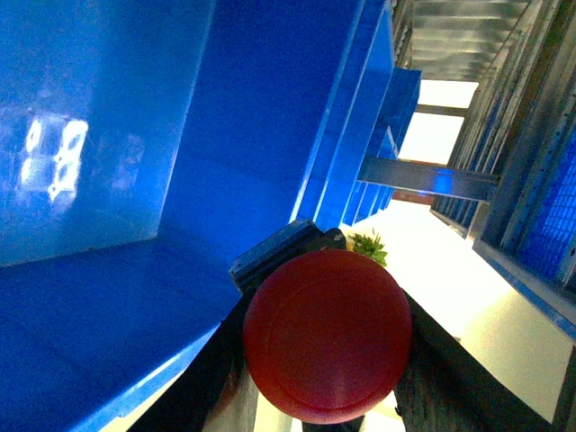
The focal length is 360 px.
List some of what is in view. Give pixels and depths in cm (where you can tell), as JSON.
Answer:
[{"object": "blue crate wall", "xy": [225, 135]}, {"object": "red button", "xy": [327, 334], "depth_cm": 7.4}]

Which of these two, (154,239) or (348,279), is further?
(154,239)

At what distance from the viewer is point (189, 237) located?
1.338 ft

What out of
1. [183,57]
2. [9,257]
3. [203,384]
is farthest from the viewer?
[183,57]

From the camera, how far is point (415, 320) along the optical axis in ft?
0.26

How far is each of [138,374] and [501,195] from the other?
0.87 metres

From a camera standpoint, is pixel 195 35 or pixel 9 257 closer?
pixel 9 257

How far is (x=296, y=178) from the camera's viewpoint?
1.241ft

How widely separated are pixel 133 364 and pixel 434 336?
8.32 inches

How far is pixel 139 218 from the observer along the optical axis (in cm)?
38.4

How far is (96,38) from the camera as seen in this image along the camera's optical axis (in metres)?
0.29

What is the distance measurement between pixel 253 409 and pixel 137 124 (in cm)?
33.1

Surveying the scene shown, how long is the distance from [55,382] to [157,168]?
0.24 meters

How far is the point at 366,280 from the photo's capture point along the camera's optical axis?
0.248ft

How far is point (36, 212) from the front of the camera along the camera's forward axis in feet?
0.93

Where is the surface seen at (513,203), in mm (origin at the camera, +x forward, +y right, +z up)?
(828, 523, 42)

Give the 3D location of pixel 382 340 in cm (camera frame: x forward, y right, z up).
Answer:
(7.5, 2.0, -2.5)

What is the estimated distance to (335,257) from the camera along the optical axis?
78mm
